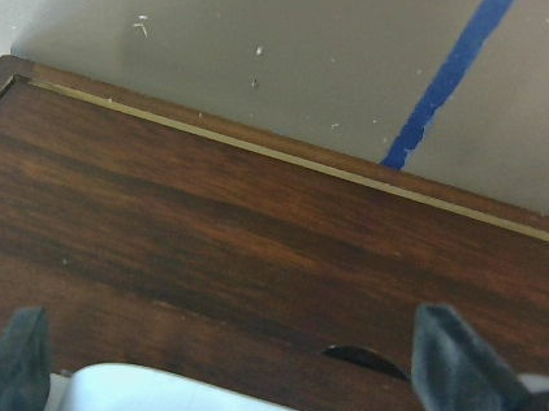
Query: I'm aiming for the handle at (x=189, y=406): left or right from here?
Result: Left.
